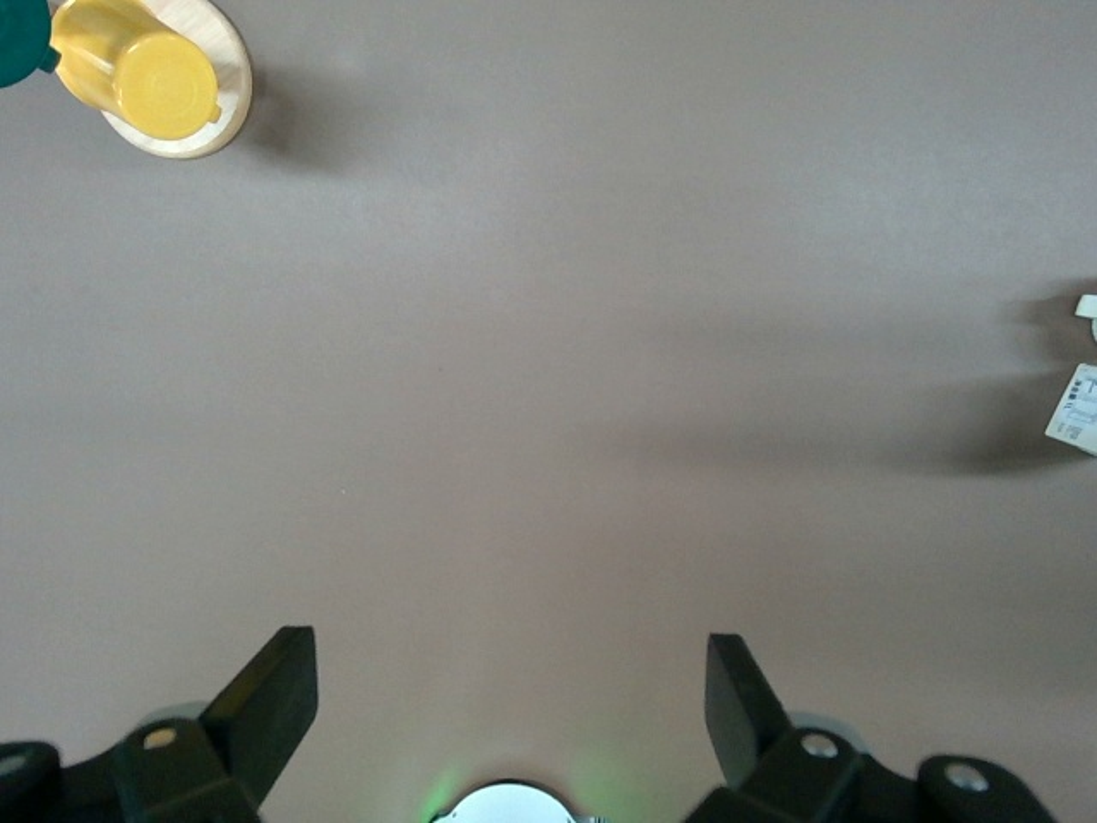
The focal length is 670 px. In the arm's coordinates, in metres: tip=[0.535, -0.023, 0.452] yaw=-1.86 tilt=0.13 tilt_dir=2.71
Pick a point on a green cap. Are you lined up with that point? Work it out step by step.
Green cap: at (36, 50)
Spot straight below the gripper: (551, 381)
Error right in the image ~ -0.266 m
Error up in the image ~ 0.217 m
Image right, in the arm's axes = (cos(yaw), sin(yaw)) = (cos(-1.86), sin(-1.86)) = (-0.285, -0.958)
Image up, in the arm's axes = (-sin(yaw), cos(yaw)) = (0.958, -0.285)
Move = error right * image right + error up * image up = -0.266 * (-0.285, -0.958) + 0.217 * (0.958, -0.285) = (0.284, 0.193) m
Target = tip + move = (0.535, -0.023) + (0.284, 0.193) = (0.819, 0.170) m
Length of the move = sqrt(0.284**2 + 0.193**2) = 0.343 m
Lined up (within 0.02 m)? 0.343 >= 0.02, so no
